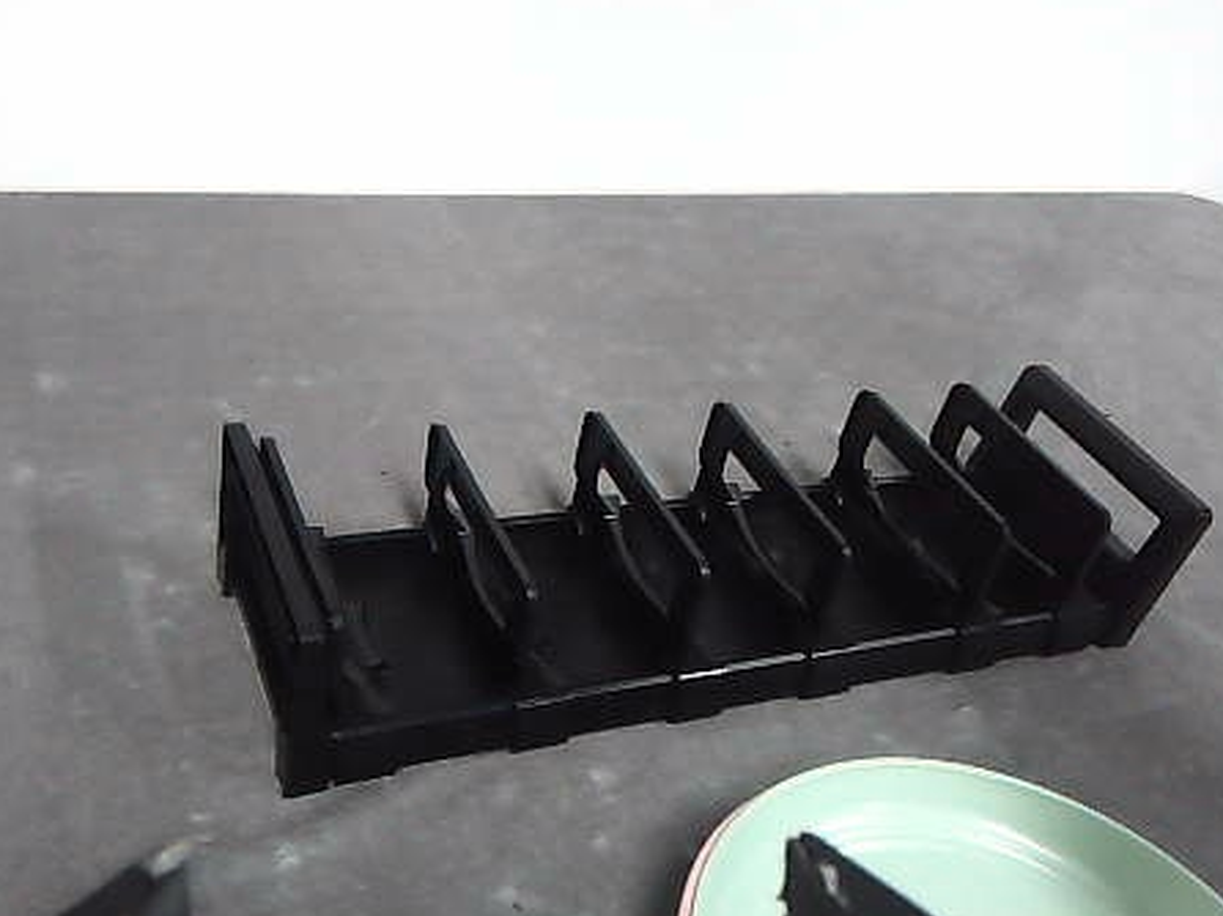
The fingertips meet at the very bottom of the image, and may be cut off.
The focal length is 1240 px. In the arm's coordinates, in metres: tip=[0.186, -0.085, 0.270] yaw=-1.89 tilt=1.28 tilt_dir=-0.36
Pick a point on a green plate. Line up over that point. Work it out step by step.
Green plate: at (991, 881)
Where the gripper would land: below the picture
Offset right in the picture ≈ 0.219 m
Offset up in the picture ≈ 0.214 m
Picture right, in the arm's axes = (cos(yaw), sin(yaw)) = (cos(-1.89), sin(-1.89)) = (-0.314, -0.949)
Picture up, in the arm's axes = (-sin(yaw), cos(yaw)) = (0.949, -0.314)
Move = offset right · picture right + offset up · picture up = 0.219 · (-0.314, -0.949) + 0.214 · (0.949, -0.314) = (0.134, -0.275) m
Target = tip + move = (0.186, -0.085) + (0.134, -0.275) = (0.320, -0.360) m
Distance to move = √(0.134² + (-0.275)²) = 0.306 m
Lined up to begin with (within 0.02 m)? 0.306 ≥ 0.02, so no
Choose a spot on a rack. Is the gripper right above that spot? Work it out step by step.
Rack: at (689, 582)
Where the gripper would land: below the picture
Offset right in the picture ≈ 0.099 m
Offset up in the picture ≈ 0.284 m
Picture right, in the arm's axes = (cos(yaw), sin(yaw)) = (cos(-1.89), sin(-1.89)) = (-0.314, -0.949)
Picture up, in the arm's axes = (-sin(yaw), cos(yaw)) = (0.949, -0.314)
Move = offset right · picture right + offset up · picture up = 0.099 · (-0.314, -0.949) + 0.284 · (0.949, -0.314) = (0.238, -0.183) m
Target = tip + move = (0.186, -0.085) + (0.238, -0.183) = (0.424, -0.268) m
Distance to move = √(0.238² + (-0.183)²) = 0.300 m
Lined up (within 0.02 m)? 0.300 ≥ 0.02, so no
